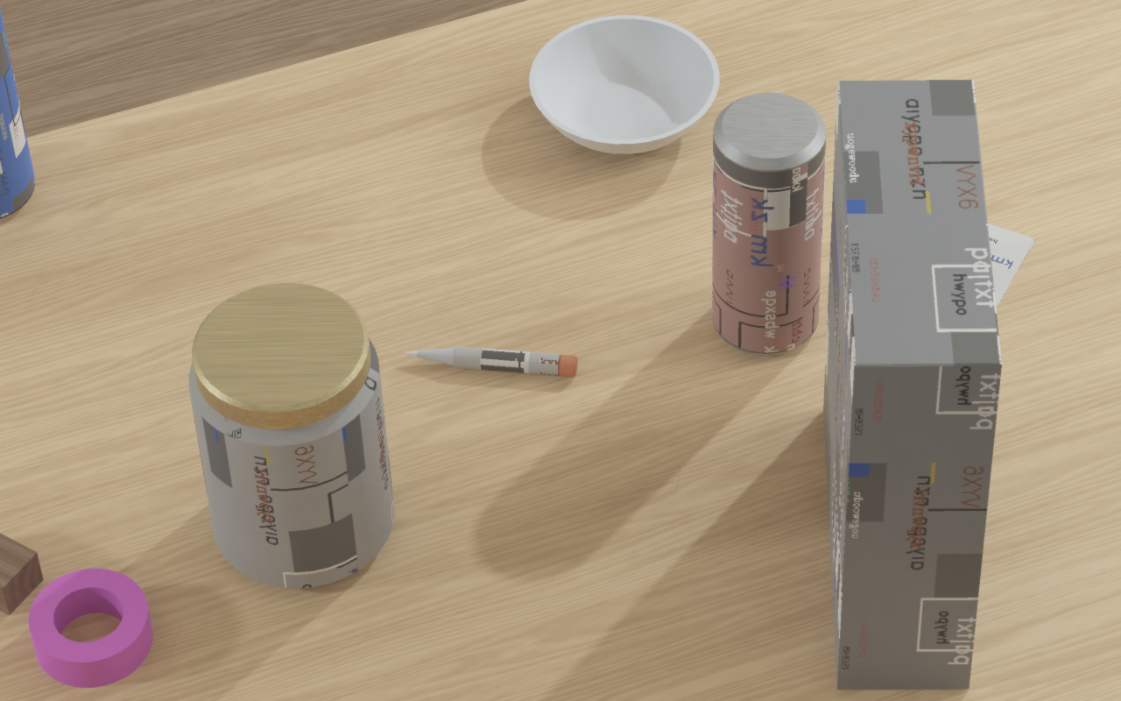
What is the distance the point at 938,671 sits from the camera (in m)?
1.465

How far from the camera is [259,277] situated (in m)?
1.665

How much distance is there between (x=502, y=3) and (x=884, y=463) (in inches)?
73.92

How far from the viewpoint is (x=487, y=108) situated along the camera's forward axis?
174.5cm

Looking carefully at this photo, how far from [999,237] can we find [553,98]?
0.247 m

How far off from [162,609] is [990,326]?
427mm

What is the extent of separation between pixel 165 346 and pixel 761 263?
30.3 centimetres

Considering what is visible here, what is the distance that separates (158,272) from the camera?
5.477 ft

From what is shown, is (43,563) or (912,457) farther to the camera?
(43,563)

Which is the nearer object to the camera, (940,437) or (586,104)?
(940,437)

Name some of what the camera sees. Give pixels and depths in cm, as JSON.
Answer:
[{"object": "can", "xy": [767, 223], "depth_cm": 154.5}, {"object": "bowl", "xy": [624, 82], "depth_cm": 174.9}]

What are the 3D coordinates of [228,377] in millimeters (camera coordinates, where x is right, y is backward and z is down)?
(-147, -1447, 12)

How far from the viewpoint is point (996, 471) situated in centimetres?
156.2

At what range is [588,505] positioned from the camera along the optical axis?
5.103 ft

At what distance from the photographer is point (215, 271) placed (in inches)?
65.69

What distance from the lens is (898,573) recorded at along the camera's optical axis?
1414mm

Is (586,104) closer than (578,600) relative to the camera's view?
No

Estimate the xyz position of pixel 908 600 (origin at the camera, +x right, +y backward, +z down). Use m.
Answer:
(0.152, -1.428, 0.109)
